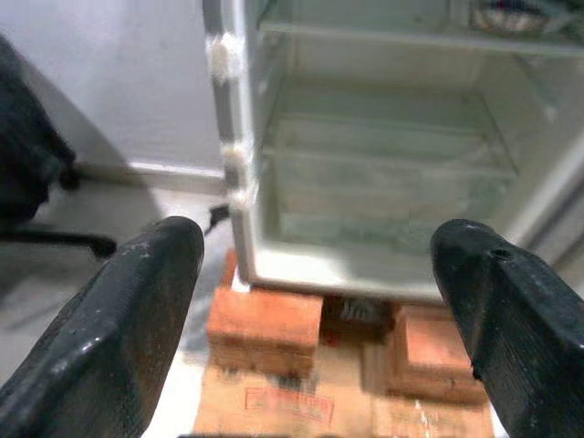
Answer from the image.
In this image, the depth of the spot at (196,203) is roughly 107 centimeters.
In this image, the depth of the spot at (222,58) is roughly 36 centimeters.
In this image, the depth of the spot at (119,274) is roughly 7 centimeters.
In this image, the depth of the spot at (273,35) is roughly 45 centimeters.
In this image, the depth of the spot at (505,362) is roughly 7 centimeters.
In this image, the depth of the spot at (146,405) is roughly 7 centimeters.
